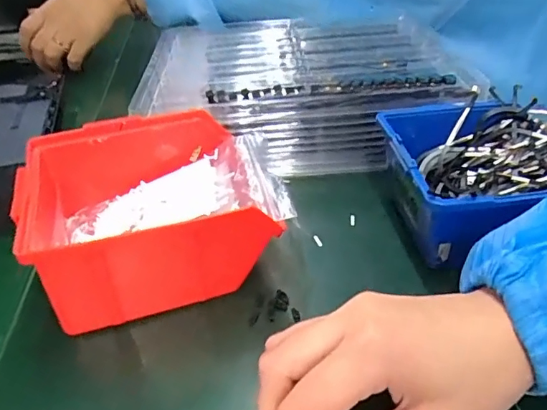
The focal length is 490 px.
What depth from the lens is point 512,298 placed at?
0.21m

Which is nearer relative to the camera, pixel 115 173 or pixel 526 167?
pixel 526 167

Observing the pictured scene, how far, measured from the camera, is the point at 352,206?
36.0cm

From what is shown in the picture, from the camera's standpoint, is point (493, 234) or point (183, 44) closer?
point (493, 234)

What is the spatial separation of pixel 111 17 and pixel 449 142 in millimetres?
423

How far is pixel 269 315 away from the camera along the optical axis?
279 millimetres

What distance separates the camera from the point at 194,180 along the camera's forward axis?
1.104 feet

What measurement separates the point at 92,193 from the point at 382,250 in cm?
20.5

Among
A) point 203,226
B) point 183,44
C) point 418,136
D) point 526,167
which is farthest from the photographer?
point 183,44

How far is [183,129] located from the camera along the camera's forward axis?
0.35 metres

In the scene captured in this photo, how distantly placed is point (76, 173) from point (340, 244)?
0.19 meters

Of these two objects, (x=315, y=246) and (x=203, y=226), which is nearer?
(x=203, y=226)

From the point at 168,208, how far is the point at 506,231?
20.1 centimetres

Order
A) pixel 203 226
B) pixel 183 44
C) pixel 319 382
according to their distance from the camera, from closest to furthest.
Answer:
1. pixel 319 382
2. pixel 203 226
3. pixel 183 44

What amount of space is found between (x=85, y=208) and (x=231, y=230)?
0.473 feet

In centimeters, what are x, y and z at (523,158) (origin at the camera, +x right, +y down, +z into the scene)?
(16.4, -3.1, 31.5)

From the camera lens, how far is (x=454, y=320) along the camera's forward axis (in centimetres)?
20.0

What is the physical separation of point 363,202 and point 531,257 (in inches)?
6.17

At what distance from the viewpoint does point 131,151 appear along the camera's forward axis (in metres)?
0.34

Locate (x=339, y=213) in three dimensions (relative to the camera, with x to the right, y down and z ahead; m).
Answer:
(0.048, 0.006, 0.356)

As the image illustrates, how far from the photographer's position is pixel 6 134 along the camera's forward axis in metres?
0.44

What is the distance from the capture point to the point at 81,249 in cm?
24.0

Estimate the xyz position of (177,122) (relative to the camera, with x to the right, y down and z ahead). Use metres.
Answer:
(-0.067, -0.058, 0.345)
